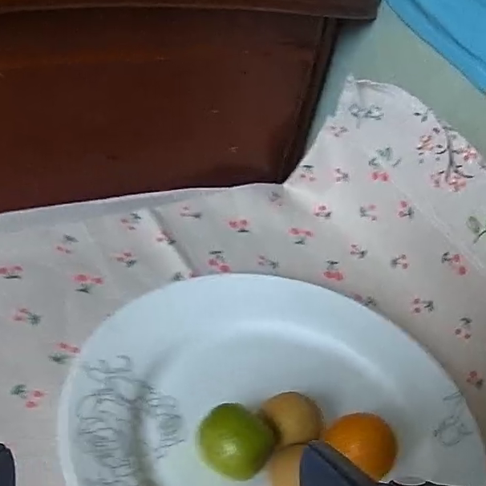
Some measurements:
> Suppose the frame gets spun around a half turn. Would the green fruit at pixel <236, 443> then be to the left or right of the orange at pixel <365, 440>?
Right.
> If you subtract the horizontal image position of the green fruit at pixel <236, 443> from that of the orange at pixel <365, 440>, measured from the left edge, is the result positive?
Yes.
